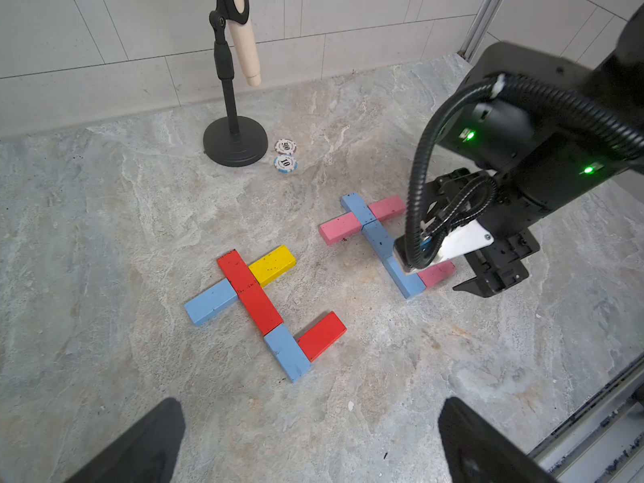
The distance from the camera to the blue end block at (292,359) is thirty-two centimetres.
Measured from the fingertips, the pink crossbar block at (341,227) is thirty-three centimetres away.
The forward offset of the red block at (319,337) from the gripper's fingertips along the approach axis is nineteen centimetres.
The lateral offset of the blue end block at (292,359) from the gripper fingertips is two centimetres left.
The lateral move that lines the hand up with the red block at (319,337) is one centimetre right.
